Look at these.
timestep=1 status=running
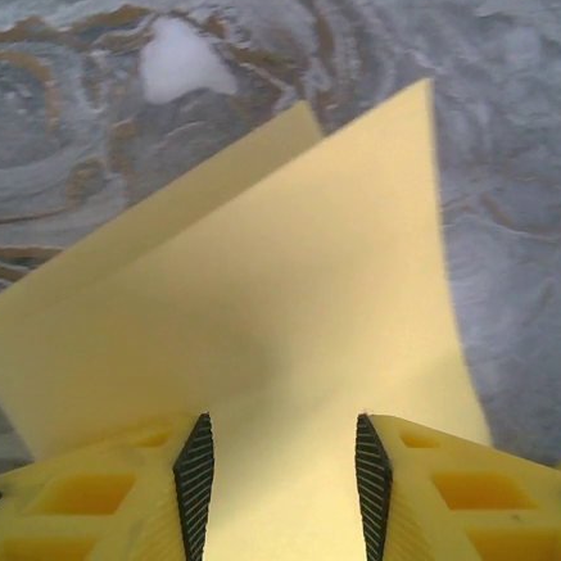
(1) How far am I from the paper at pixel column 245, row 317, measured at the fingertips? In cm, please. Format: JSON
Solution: {"answer_cm": 3.0}
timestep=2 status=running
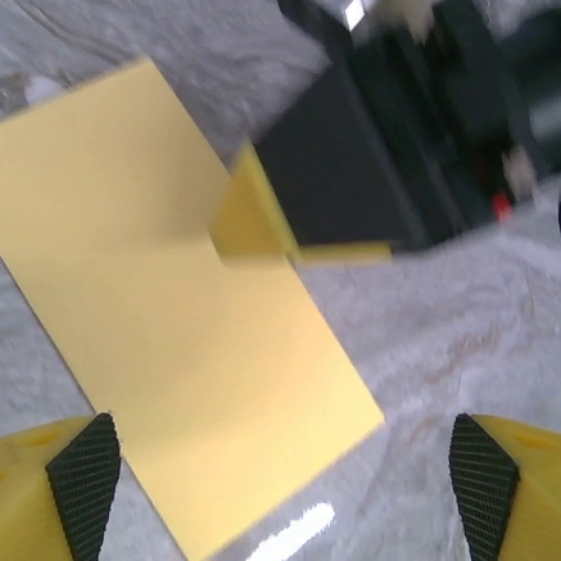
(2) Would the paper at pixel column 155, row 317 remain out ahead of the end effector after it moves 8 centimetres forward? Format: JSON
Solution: {"answer": true}
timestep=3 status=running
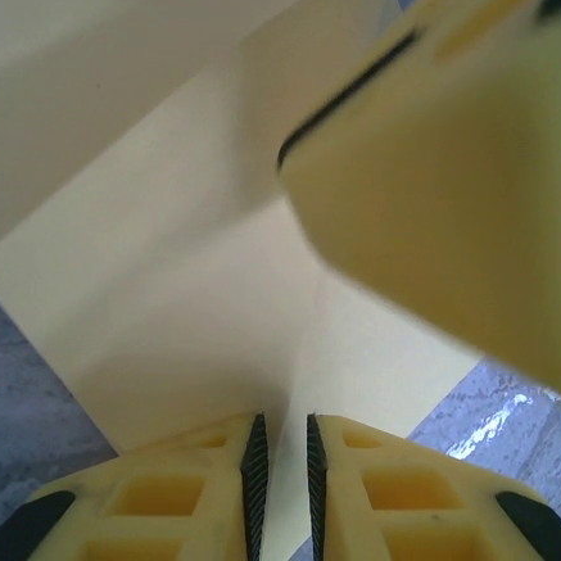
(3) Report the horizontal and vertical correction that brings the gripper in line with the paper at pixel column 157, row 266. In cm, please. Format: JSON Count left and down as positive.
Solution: {"left_cm": 2.1, "down_cm": -3.3}
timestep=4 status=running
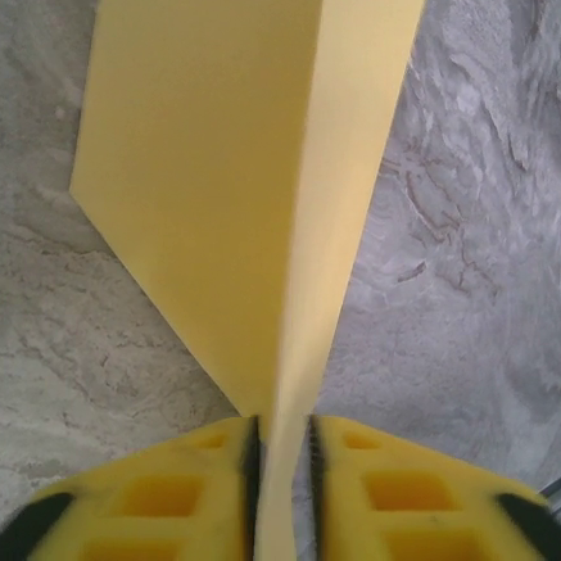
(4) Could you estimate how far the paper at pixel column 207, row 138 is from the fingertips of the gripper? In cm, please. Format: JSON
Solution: {"answer_cm": 6.2}
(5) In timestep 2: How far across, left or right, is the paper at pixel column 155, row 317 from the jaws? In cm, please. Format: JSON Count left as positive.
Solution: {"left_cm": 5.5}
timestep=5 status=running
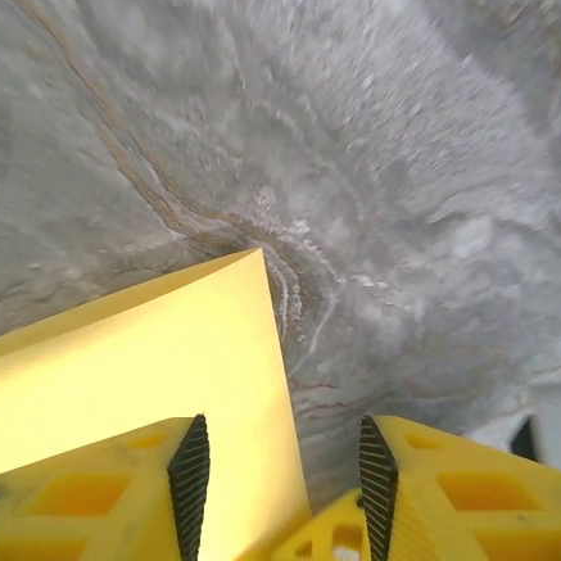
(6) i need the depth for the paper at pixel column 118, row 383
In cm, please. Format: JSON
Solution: {"answer_cm": 12.3}
